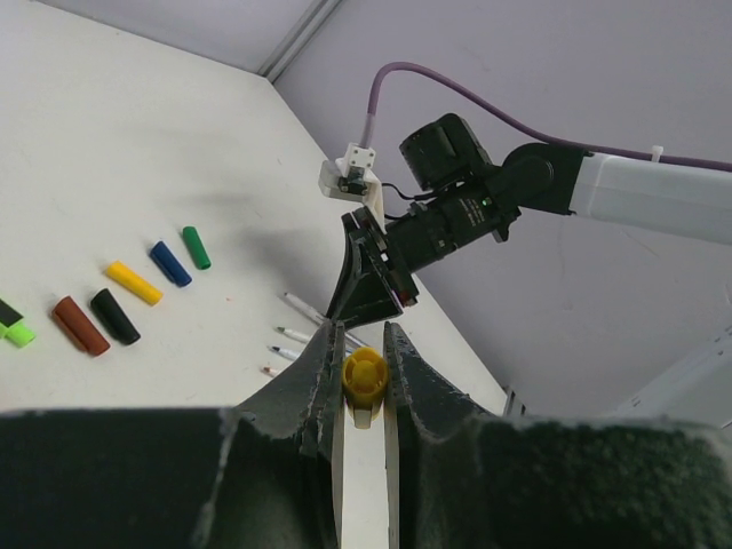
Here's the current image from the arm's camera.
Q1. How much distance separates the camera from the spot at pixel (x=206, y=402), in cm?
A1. 32.3 cm, roughly.

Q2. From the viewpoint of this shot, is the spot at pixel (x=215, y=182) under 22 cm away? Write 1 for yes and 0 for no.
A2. 0

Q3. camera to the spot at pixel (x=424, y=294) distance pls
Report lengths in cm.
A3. The spot at pixel (x=424, y=294) sits about 74.4 cm away.

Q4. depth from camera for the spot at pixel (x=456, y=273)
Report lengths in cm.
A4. Depth: 78.3 cm.

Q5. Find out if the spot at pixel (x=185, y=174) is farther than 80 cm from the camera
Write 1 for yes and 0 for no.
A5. 0

